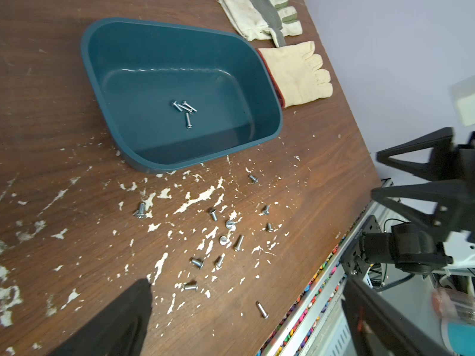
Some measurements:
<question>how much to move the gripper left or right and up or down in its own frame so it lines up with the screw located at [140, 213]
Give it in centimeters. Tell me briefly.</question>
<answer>Go 12.2 cm left and 5.4 cm down.</answer>
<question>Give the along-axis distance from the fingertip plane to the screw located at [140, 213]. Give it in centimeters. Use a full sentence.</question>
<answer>Counting only the direction the gripper points, the screw located at [140, 213] is ahead of the jaw tips by 12.8 cm.</answer>
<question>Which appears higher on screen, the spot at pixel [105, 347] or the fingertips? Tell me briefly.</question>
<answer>In the photo, the fingertips appear higher than the spot at pixel [105, 347].</answer>
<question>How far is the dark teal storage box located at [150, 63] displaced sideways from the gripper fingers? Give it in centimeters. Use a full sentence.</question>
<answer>The sideways correction needed to align the end effector with the dark teal storage box located at [150, 63] is 13.1 cm left.</answer>
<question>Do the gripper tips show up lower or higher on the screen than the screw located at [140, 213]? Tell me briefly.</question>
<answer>In the image, the gripper tips appear lower than the screw located at [140, 213].</answer>
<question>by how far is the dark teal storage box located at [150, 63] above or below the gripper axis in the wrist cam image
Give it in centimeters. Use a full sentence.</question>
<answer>The end-effector-frame vertical offset from the gripper line to the dark teal storage box located at [150, 63] comes out to 9.3 cm up.</answer>
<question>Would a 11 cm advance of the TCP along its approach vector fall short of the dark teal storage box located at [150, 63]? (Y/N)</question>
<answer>Y</answer>
